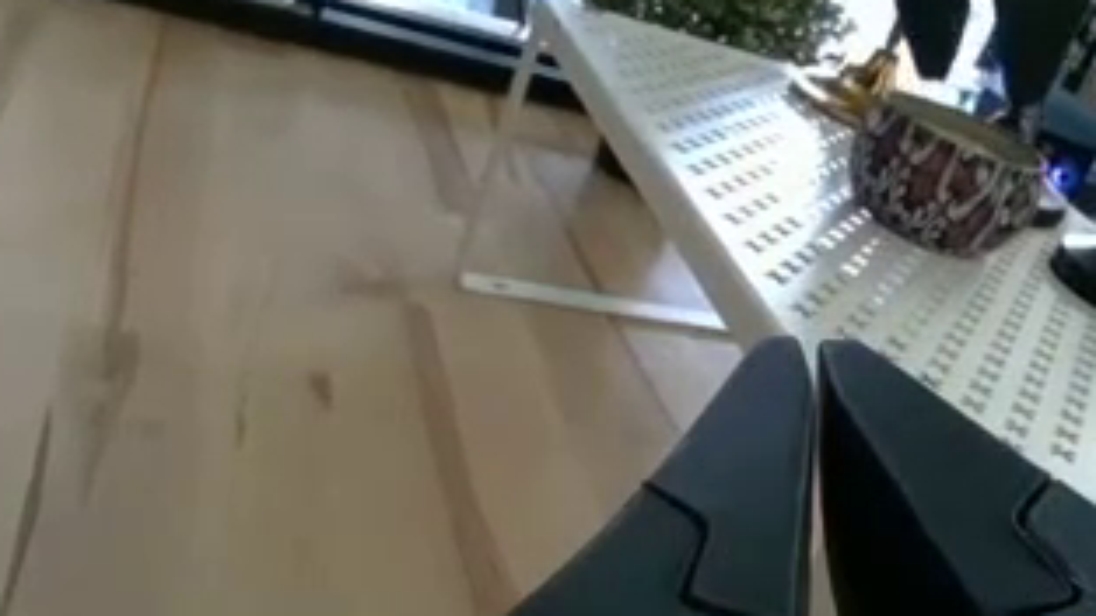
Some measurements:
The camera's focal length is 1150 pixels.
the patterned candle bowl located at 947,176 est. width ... 4 cm
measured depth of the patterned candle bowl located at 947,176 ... 34 cm
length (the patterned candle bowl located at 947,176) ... 6 cm
